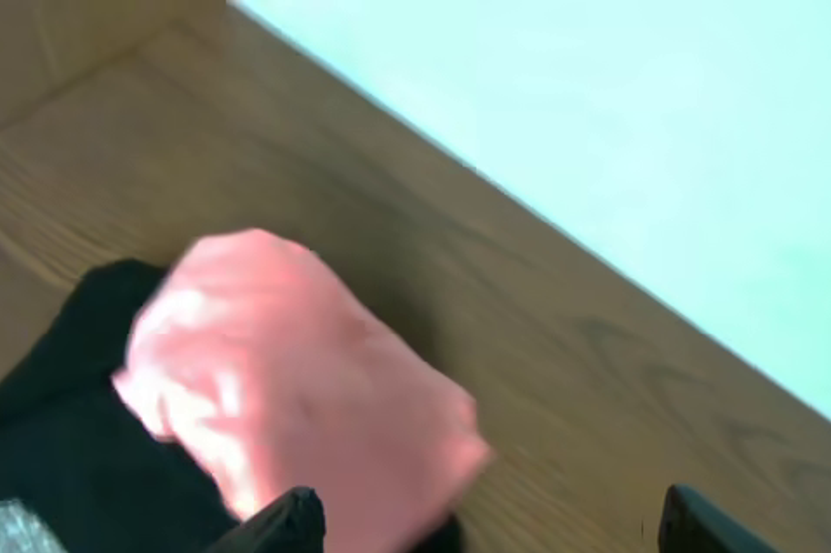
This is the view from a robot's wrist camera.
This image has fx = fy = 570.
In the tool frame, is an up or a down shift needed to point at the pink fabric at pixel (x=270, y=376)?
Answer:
down
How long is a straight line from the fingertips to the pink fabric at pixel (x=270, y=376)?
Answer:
0.214 m
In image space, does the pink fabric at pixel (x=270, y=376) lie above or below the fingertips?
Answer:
above
